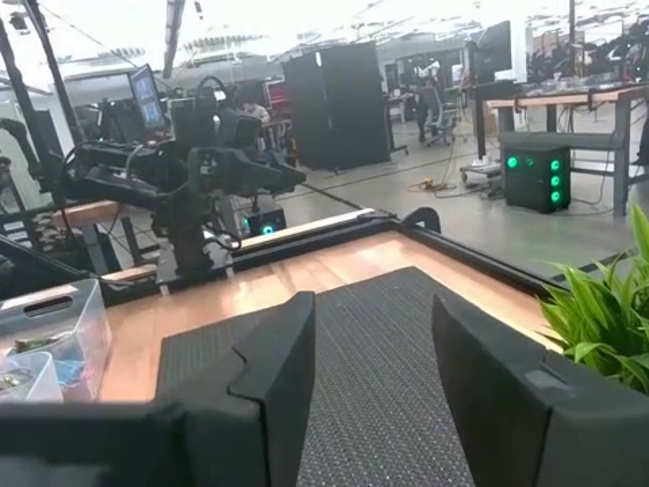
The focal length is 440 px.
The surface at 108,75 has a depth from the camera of 398 centimeters.
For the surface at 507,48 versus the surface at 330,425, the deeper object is the surface at 507,48.
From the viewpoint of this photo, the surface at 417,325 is 49 centimeters away.
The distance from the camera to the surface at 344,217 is 92 centimeters.
